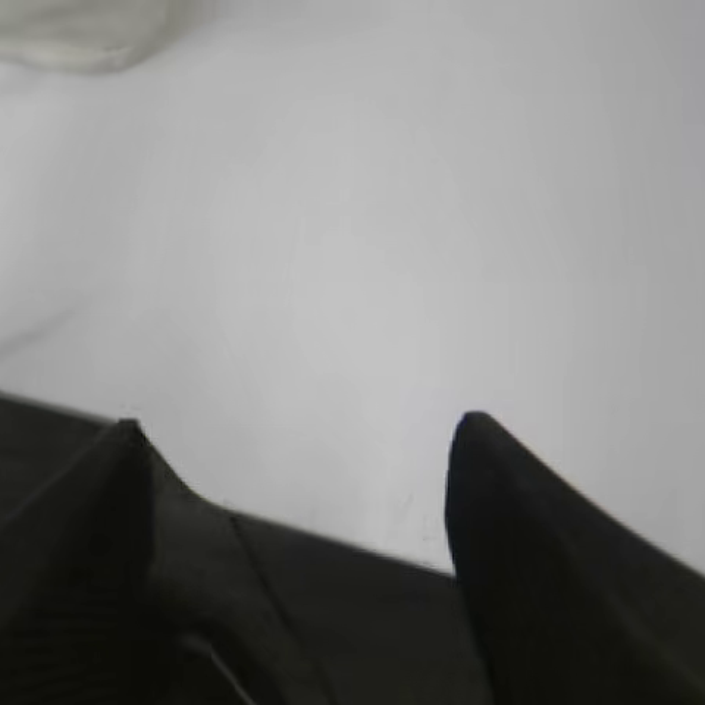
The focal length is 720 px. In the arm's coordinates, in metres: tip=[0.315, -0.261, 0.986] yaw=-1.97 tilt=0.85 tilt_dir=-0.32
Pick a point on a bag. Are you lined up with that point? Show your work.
Bag: pixel (28, 33)
Going straight down, the gripper lands at: (337, 577)
Error right in the image ≈ -0.149 m
Error up in the image ≈ 0.268 m
Image right, in the arm's axes = (cos(yaw), sin(yaw)) = (cos(-1.97), sin(-1.97)) = (-0.389, -0.921)
Image up, in the arm's axes = (-sin(yaw), cos(yaw)) = (0.921, -0.389)
Move = error right · image right + error up · image up = -0.149 · (-0.389, -0.921) + 0.268 · (0.921, -0.389) = (0.305, 0.033) m
Target = tip + move = (0.315, -0.261) + (0.305, 0.033) = (0.620, -0.228) m
Distance to move = √(0.305² + 0.033²) = 0.307 m
Lined up (within 0.02 m)? 0.307 ≥ 0.02, so no
